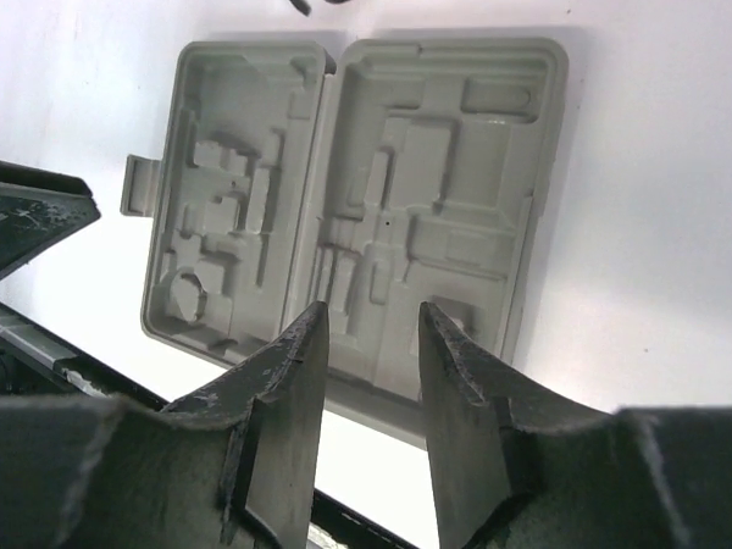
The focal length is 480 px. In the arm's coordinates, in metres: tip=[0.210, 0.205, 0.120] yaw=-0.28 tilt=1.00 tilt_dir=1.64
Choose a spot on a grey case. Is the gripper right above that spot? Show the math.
Grey case: pixel (378, 188)
Going straight down, the gripper lands at: (466, 292)
Error right in the image: about -0.046 m
Error up in the image: about 0.054 m
Image right, in the arm's axes = (cos(yaw), sin(yaw)) = (cos(-0.28), sin(-0.28)) = (0.961, -0.276)
Image up, in the arm's axes = (-sin(yaw), cos(yaw)) = (0.276, 0.961)
Move = error right * image right + error up * image up = -0.046 * (0.961, -0.276) + 0.054 * (0.276, 0.961) = (-0.029, 0.065) m
Target = tip + move = (0.210, 0.205) + (-0.029, 0.065) = (0.181, 0.270) m
Distance to move = sqrt((-0.029)^2 + 0.065^2) = 0.071 m
Lined up (within 0.02 m)? 0.071 >= 0.02, so no
